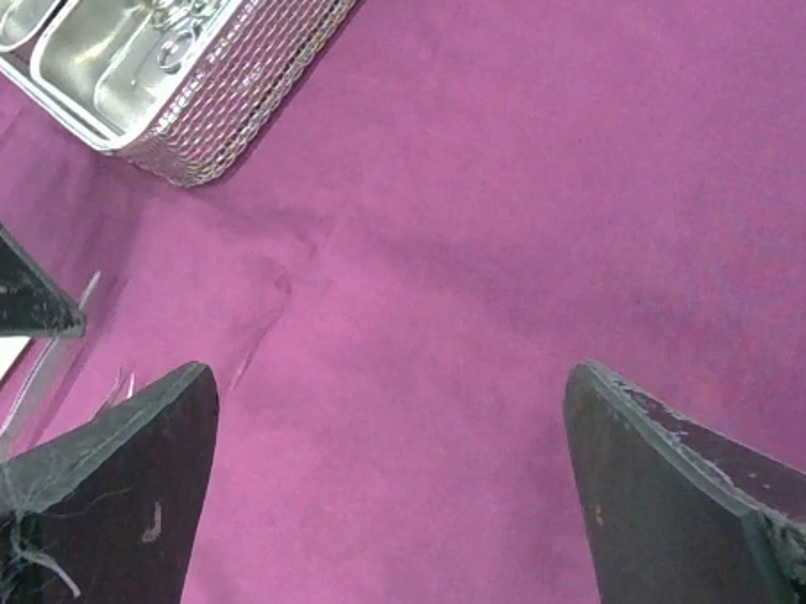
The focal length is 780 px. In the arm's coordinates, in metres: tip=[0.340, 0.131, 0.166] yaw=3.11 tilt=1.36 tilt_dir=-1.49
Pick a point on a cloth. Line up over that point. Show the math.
Cloth: pixel (705, 136)
Going straight down, the gripper lands at: (592, 507)
Offset right in the image ≈ 0.062 m
Offset up in the image ≈ 0.139 m
Image right, in the arm's axes = (cos(yaw), sin(yaw)) = (cos(3.11), sin(3.11)) = (-1.000, 0.032)
Image up, in the arm's axes = (-sin(yaw), cos(yaw)) = (-0.032, -1.000)
Move = offset right × image right + offset up × image up = 0.062 × (-1.000, 0.032) + 0.139 × (-0.032, -1.000) = (-0.066, -0.137) m
Goal = tip + move = (0.340, 0.131) + (-0.066, -0.137) = (0.274, -0.006) m
Length of the move = √((-0.066)² + (-0.137)²) = 0.152 m
Lined up to begin with (within 0.02 m)? 0.152 ≥ 0.02, so no
